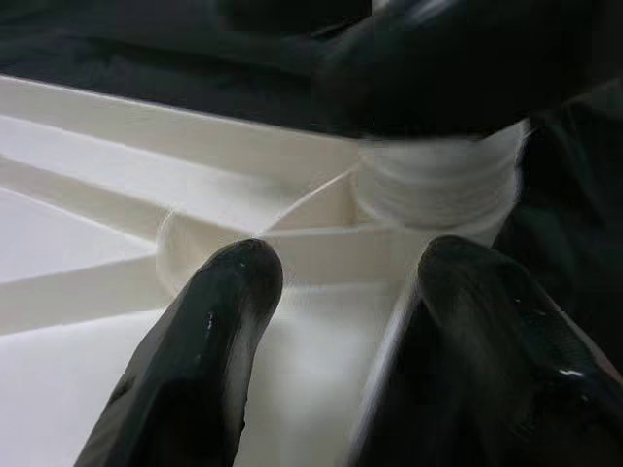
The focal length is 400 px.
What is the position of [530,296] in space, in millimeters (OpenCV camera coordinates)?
(36, 11, 66)

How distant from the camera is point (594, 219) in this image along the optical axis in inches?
6.22

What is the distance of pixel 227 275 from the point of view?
0.075 metres

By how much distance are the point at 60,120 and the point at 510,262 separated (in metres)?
0.284

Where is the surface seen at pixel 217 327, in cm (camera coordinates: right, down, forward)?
(-1.6, 1.5, 6.3)

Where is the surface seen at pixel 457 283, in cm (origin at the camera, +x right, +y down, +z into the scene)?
(2.8, 1.0, 7.9)

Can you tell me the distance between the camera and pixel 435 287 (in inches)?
3.49

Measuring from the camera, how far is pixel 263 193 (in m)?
0.189

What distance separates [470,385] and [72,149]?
258 mm

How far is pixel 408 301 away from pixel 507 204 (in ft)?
0.138

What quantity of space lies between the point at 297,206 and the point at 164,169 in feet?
0.331

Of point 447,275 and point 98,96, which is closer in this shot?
point 447,275

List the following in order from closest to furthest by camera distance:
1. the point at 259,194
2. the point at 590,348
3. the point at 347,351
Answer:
the point at 590,348 < the point at 347,351 < the point at 259,194

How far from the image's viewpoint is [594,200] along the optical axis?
162 millimetres

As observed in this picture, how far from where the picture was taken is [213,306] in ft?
0.217

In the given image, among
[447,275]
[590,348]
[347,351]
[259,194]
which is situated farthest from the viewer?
[259,194]

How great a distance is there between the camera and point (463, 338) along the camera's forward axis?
7.6 cm

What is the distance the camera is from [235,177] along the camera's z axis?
0.205 metres

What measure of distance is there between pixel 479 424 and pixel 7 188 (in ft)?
0.886

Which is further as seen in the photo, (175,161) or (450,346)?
(175,161)

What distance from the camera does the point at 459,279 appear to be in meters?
0.079

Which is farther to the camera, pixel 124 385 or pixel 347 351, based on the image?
pixel 347 351
